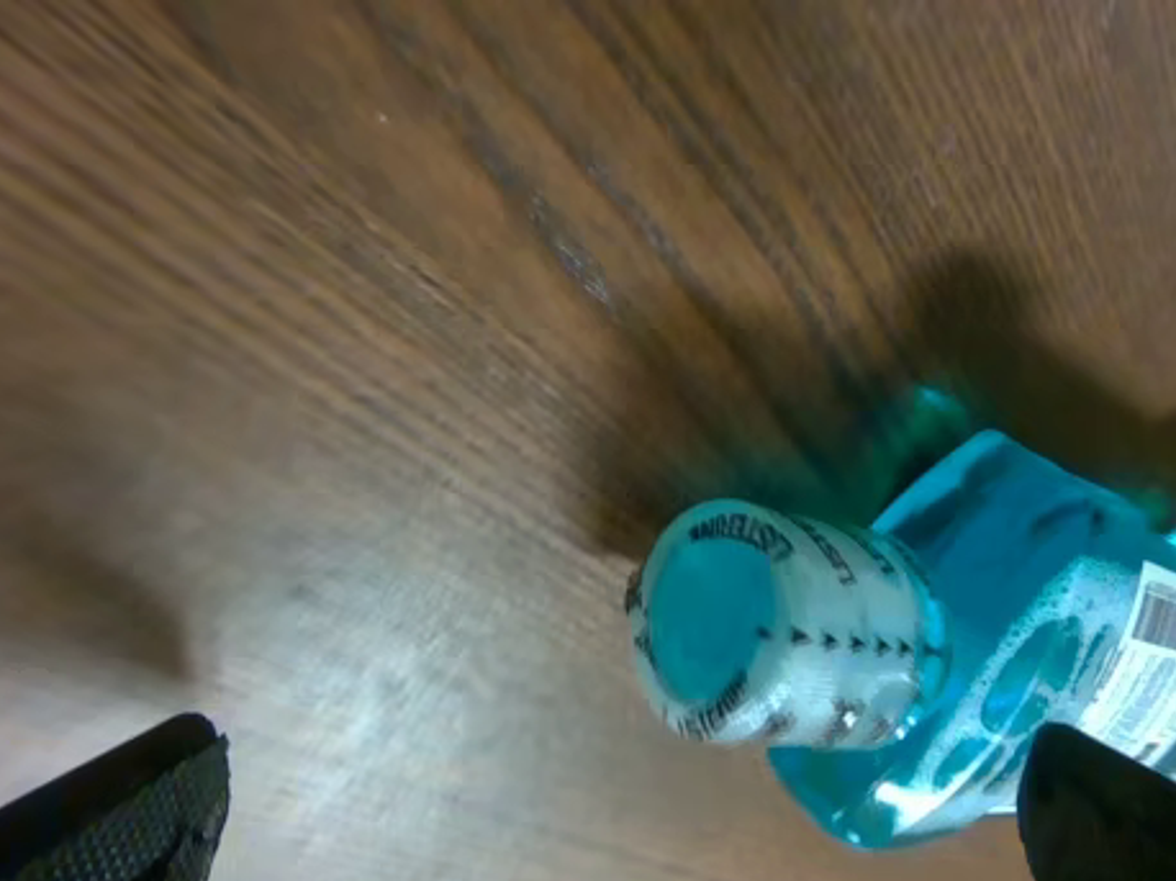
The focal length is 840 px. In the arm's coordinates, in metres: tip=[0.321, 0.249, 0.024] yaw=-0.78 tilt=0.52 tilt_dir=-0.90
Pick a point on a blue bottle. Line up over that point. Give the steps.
Blue bottle: at (879, 651)
Spot straight below the gripper: (509, 613)
Offset right in the picture: about 0.038 m
Offset up in the picture: about 0.001 m
Picture right, in the arm's axes = (cos(yaw), sin(yaw)) = (cos(-0.78), sin(-0.78)) = (0.711, -0.703)
Picture up, in the arm's axes = (-sin(yaw), cos(yaw)) = (0.703, 0.711)
Move = offset right * picture right + offset up * picture up = 0.038 * (0.711, -0.703) + 0.001 * (0.703, 0.711) = (0.028, -0.026) m
Target = tip + move = (0.321, 0.249) + (0.028, -0.026) = (0.349, 0.223) m
Length of the move = sqrt(0.028^2 + (-0.026)^2) = 0.038 m
Lined up before moving (within 0.02 m)? 0.038 >= 0.02, so no
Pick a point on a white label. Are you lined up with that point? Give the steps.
White label: at (1167, 663)
Spot straight below the gripper: (509, 613)
Offset right in the picture: about 0.108 m
Offset up in the picture: about -0.027 m
Picture right, in the arm's axes = (cos(yaw), sin(yaw)) = (cos(-0.78), sin(-0.78)) = (0.711, -0.703)
Picture up, in the arm's axes = (-sin(yaw), cos(yaw)) = (0.703, 0.711)
Move = offset right * picture right + offset up * picture up = 0.108 * (0.711, -0.703) + (-0.027) * (0.703, 0.711) = (0.058, -0.095) m
Target = tip + move = (0.321, 0.249) + (0.058, -0.095) = (0.379, 0.154) m
Length of the move = sqrt(0.058^2 + (-0.095)^2) = 0.111 m
Lined up (within 0.02 m)? 0.111 >= 0.02, so no
